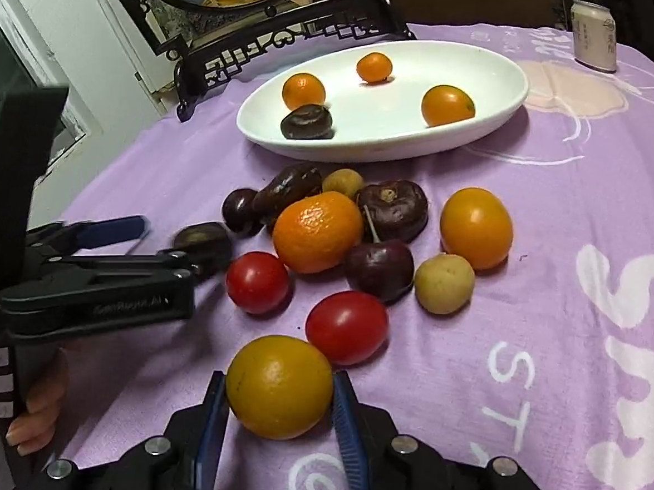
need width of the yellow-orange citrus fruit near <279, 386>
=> It measures about 36 millimetres.
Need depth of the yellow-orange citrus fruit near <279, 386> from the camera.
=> Estimated at 104 millimetres.
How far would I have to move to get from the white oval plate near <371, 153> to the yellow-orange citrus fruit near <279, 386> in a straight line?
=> 146 millimetres
